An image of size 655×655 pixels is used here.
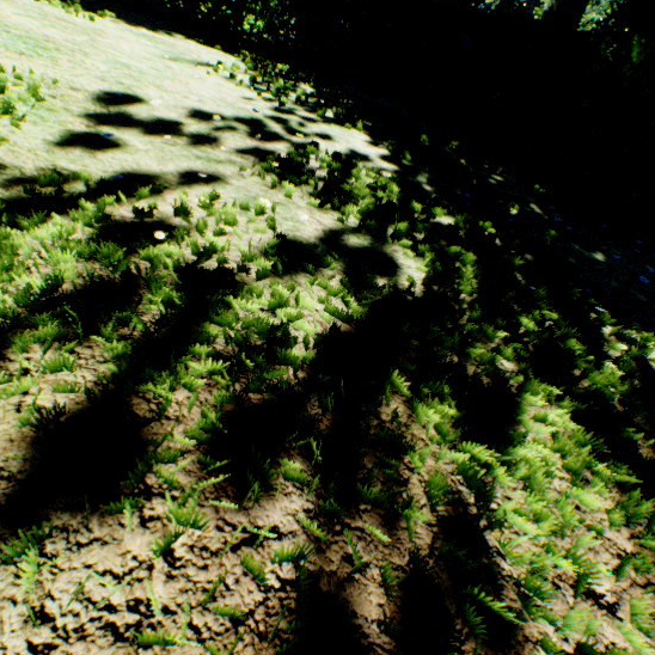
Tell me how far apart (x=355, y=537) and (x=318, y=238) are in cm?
184

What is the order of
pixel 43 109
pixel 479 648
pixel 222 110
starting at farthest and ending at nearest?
pixel 222 110 → pixel 43 109 → pixel 479 648

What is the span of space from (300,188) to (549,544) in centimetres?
277

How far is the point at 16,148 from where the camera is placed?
2.41 metres

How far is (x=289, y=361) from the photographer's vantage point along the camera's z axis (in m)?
1.70

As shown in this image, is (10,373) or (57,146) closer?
(10,373)

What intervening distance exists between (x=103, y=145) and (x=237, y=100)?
2276 mm

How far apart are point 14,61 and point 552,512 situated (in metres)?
5.10

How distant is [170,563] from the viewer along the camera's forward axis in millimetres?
1093

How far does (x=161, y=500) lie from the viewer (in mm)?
1195

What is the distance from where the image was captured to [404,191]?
12.3 ft

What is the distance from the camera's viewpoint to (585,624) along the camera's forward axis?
4.10 feet

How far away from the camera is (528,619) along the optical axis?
119 cm

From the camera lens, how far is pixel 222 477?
49.0 inches

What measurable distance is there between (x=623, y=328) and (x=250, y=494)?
3.25m

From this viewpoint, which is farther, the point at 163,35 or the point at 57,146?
the point at 163,35

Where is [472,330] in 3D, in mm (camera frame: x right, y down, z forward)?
(838, 14, 2218)

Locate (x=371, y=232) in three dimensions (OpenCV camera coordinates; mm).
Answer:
(329, -721, 2874)

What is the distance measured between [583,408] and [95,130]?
3.76m

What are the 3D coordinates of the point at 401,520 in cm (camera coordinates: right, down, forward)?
(26, 69, 139)

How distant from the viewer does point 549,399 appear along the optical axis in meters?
2.06

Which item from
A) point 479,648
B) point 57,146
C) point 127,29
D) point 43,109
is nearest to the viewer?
point 479,648

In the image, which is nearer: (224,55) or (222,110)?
(222,110)
